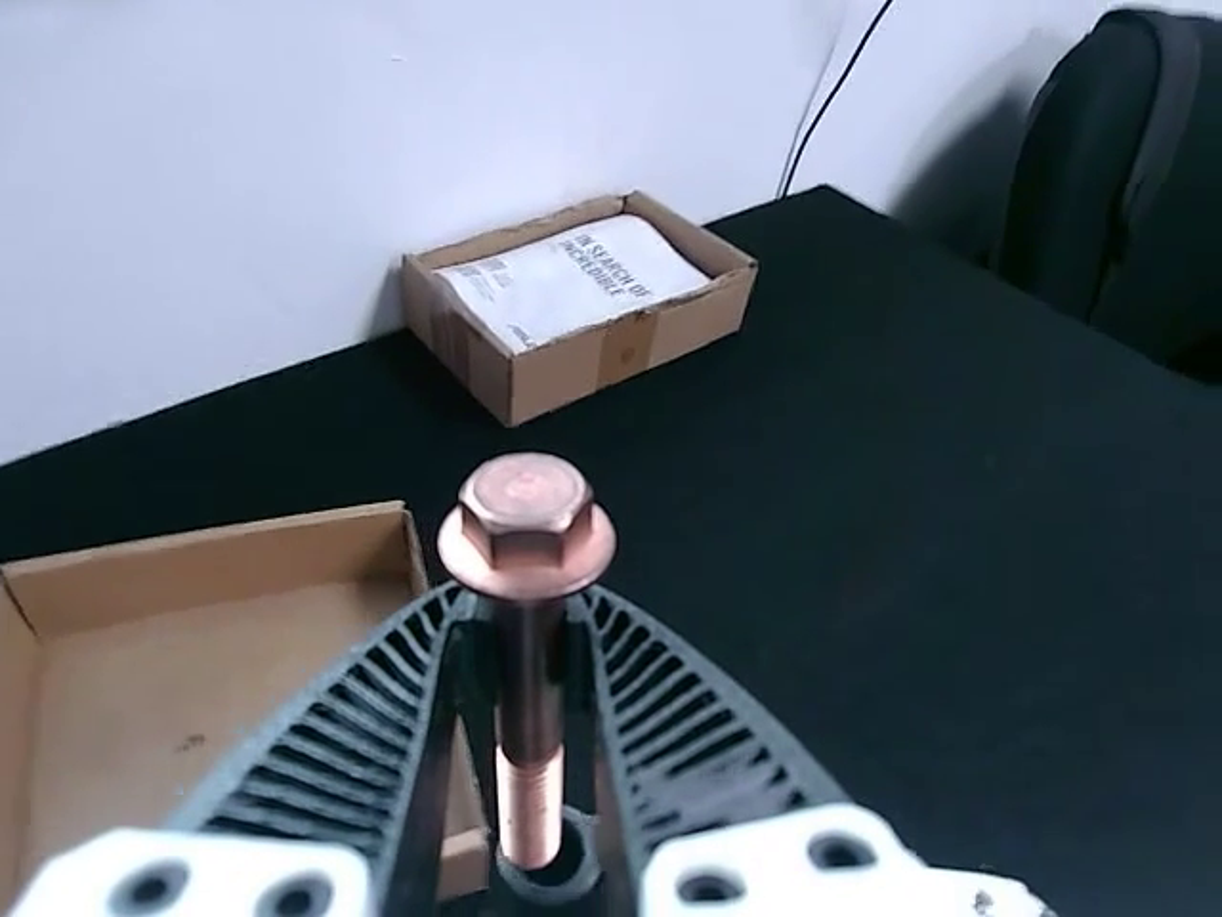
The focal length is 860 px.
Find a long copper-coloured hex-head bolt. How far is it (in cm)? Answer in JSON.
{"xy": [527, 539], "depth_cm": 10.8}
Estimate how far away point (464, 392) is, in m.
0.488
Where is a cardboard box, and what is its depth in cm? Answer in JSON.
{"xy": [531, 383], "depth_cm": 45.4}
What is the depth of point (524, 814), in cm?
15.2
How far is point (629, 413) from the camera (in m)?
0.496
